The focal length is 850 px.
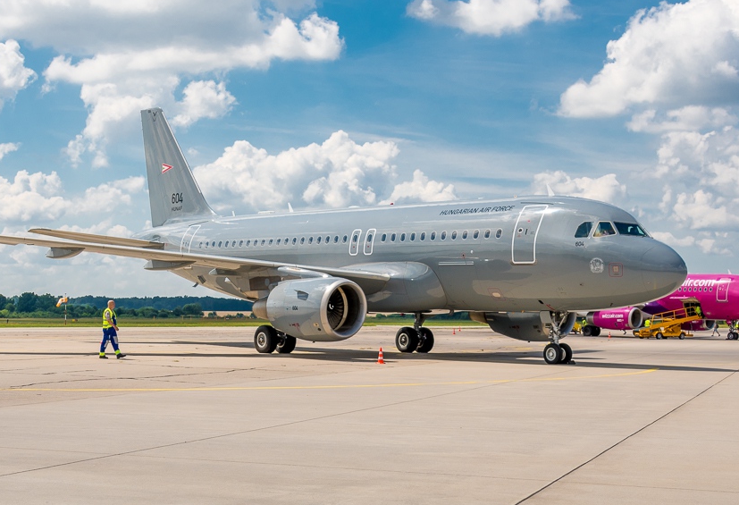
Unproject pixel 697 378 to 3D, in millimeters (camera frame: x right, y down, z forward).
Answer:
(6701, 2576, 17502)

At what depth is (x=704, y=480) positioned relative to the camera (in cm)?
681

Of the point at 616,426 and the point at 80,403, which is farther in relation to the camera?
the point at 80,403

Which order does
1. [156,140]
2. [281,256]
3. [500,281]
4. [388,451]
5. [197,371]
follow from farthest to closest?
[156,140] → [281,256] → [500,281] → [197,371] → [388,451]

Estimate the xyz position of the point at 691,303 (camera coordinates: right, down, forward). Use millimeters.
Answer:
(17748, 2813, 47262)

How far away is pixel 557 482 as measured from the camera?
667 cm

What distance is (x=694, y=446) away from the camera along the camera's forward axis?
28.1ft

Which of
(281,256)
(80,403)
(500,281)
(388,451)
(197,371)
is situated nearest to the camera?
(388,451)

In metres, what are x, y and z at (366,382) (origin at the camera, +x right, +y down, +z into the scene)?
(-0.05, 2.39, 15.68)

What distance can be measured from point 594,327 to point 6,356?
113 feet

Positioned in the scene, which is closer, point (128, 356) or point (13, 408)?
point (13, 408)

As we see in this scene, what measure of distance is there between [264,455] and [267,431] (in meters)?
1.52

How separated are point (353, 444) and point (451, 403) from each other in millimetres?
3972

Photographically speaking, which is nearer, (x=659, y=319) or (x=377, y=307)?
(x=377, y=307)

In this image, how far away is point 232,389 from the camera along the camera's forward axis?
14.0 metres

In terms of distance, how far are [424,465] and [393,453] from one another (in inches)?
24.8

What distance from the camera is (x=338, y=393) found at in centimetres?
1356

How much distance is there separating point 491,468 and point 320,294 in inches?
579

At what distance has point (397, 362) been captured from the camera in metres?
21.3

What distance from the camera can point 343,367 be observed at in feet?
63.5

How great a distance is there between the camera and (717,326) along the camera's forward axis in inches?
2105

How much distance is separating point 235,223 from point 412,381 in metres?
15.7

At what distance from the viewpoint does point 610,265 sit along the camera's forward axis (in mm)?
19938
